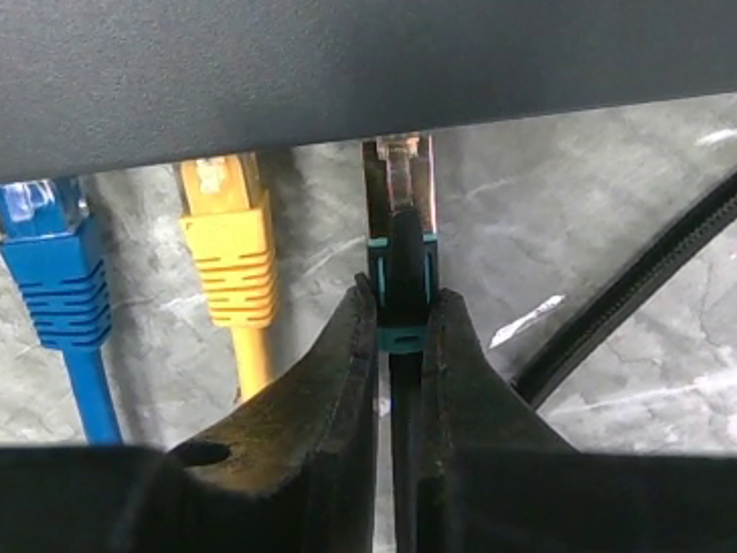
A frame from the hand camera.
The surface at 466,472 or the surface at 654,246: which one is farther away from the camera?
the surface at 654,246
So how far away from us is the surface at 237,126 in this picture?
11.1 cm
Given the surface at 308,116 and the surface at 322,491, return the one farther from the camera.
the surface at 308,116
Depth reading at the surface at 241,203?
12.8 cm
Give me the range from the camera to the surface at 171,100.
11.0 cm
